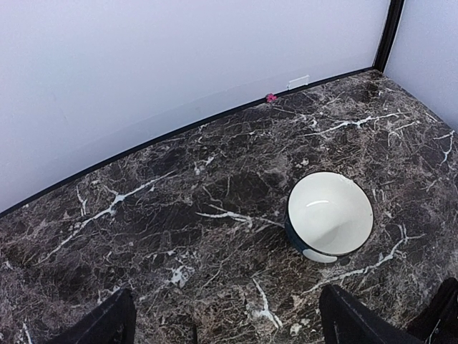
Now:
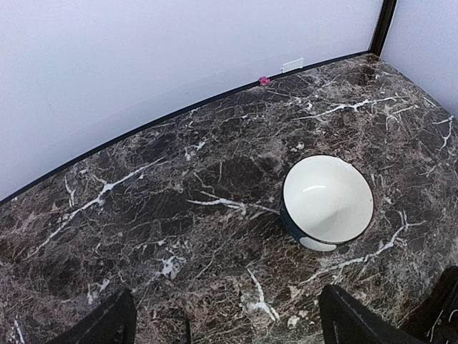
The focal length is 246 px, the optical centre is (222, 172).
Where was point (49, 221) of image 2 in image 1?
[60, 229]
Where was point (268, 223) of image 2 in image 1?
[273, 235]
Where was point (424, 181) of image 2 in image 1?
[424, 196]
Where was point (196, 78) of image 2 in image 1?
[205, 95]
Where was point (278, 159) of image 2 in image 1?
[284, 175]
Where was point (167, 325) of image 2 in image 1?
[175, 330]
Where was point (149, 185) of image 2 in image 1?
[159, 198]
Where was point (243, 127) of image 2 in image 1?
[250, 144]
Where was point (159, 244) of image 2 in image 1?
[169, 253]
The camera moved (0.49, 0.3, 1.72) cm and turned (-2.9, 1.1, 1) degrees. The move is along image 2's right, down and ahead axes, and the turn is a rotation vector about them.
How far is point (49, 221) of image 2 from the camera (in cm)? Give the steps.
Match in image 1: (60, 229)
Lens distortion: too large to triangulate
Depth ≈ 32.2 cm
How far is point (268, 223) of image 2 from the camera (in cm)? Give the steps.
Match in image 1: (273, 235)
Lens distortion: small
Without the rotation = (273, 235) rotated by (2.9, -1.1, -1) degrees = (269, 221)
Disparity in y = 221 - 223 = -2 px, too small to triangulate
Depth ≈ 30.8 cm
